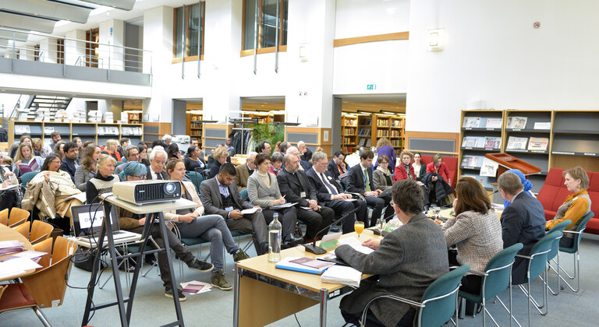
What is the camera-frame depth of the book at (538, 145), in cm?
834.4
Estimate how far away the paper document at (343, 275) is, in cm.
250.0
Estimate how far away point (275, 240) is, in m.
3.04
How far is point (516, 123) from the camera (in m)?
8.59
